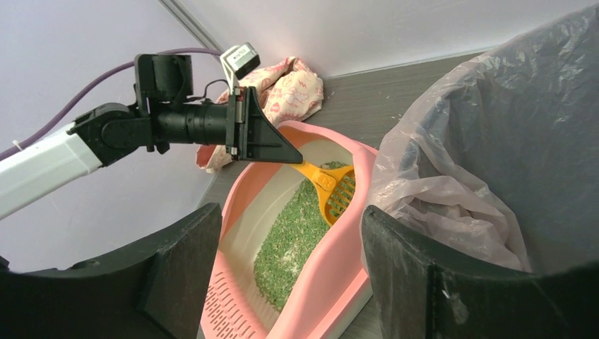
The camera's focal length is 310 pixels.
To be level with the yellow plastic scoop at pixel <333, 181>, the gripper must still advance 17.9 cm.
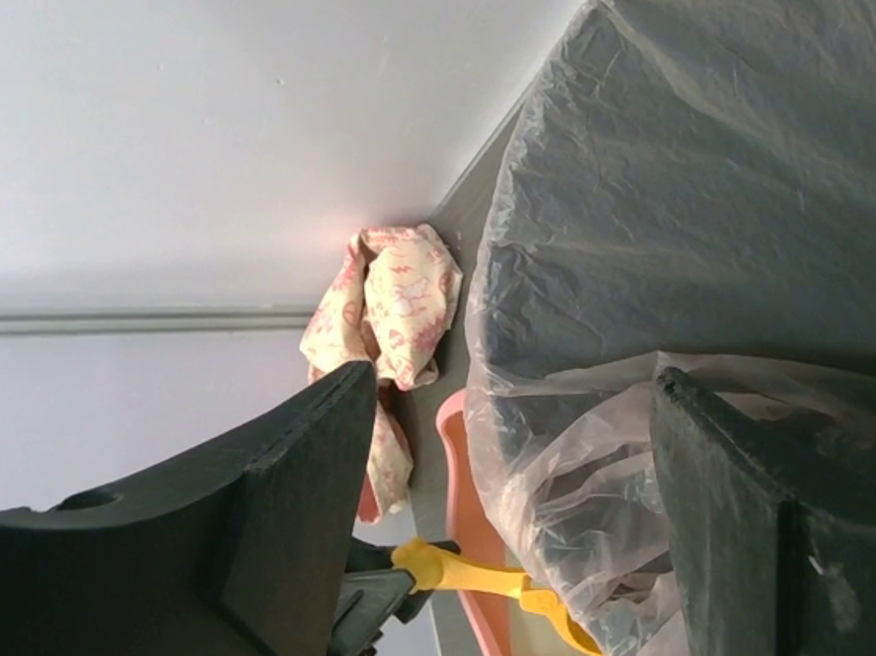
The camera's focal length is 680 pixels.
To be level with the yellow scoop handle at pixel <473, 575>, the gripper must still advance 7.1 cm.
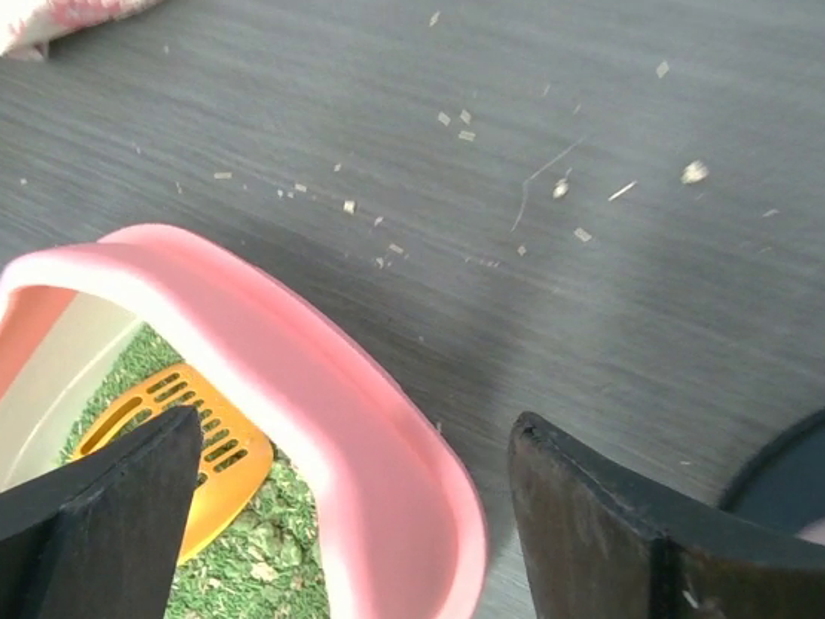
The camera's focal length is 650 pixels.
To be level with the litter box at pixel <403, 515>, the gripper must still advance 3.0 cm.
